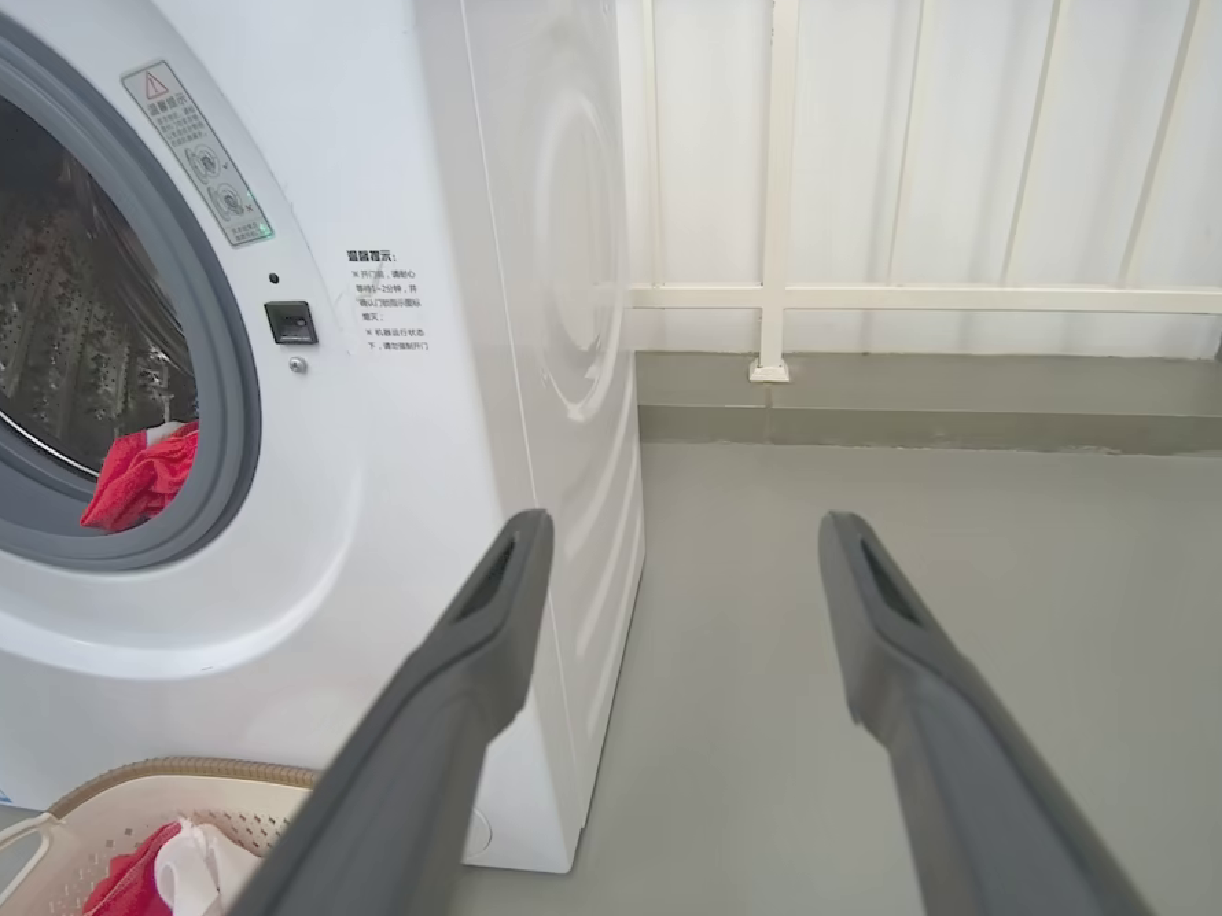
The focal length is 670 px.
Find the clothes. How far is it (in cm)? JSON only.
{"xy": [140, 477], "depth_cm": 45.4}
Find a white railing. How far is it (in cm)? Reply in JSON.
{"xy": [1020, 297], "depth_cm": 121.2}
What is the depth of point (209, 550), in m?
0.438
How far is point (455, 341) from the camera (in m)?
0.323
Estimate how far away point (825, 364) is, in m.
1.384
